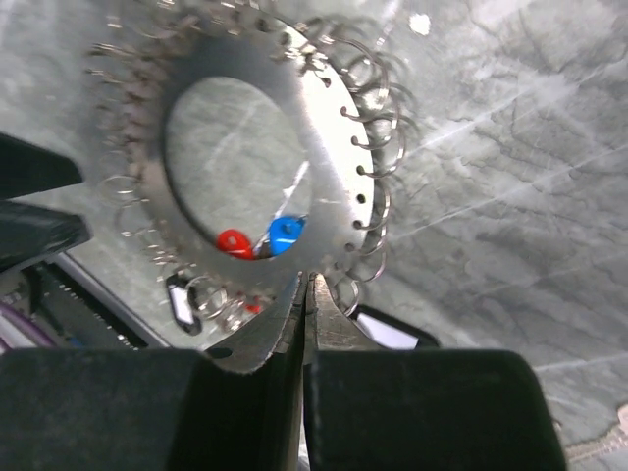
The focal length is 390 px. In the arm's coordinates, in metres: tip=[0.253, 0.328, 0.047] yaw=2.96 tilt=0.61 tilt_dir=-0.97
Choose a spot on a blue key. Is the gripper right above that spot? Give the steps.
Blue key: pixel (285, 231)
Where the gripper would land: (338, 249)
Offset right in the picture ≈ -0.028 m
Offset up in the picture ≈ 0.003 m
Picture right, in the arm's axes = (cos(yaw), sin(yaw)) = (cos(2.96), sin(2.96)) = (-0.984, 0.181)
Picture up, in the arm's axes = (-sin(yaw), cos(yaw)) = (-0.181, -0.984)
Move = offset right · picture right + offset up · picture up = -0.028 · (-0.984, 0.181) + 0.003 · (-0.181, -0.984) = (0.027, -0.008) m
Goal = tip + move = (0.253, 0.328) + (0.027, -0.008) = (0.280, 0.320) m
Length of the move = √(0.027² + (-0.008)²) = 0.028 m
Lined up (within 0.02 m)? 0.028 ≥ 0.02, so no
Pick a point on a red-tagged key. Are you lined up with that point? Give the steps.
Red-tagged key: pixel (232, 240)
Where the gripper would land: (338, 249)
Offset right in the picture ≈ -0.062 m
Offset up in the picture ≈ -0.010 m, after correcting for the viewing angle (in raw pixels, the point is above the landing spot)
Picture right, in the arm's axes = (cos(yaw), sin(yaw)) = (cos(2.96), sin(2.96)) = (-0.984, 0.181)
Picture up, in the arm's axes = (-sin(yaw), cos(yaw)) = (-0.181, -0.984)
Move = offset right · picture right + offset up · picture up = -0.062 · (-0.984, 0.181) + (-0.010) · (-0.181, -0.984) = (0.063, -0.001) m
Goal = tip + move = (0.253, 0.328) + (0.063, -0.001) = (0.316, 0.327) m
Length of the move = √(0.063² + (-0.001)²) = 0.063 m
Lined up (within 0.02 m)? 0.063 ≥ 0.02, so no
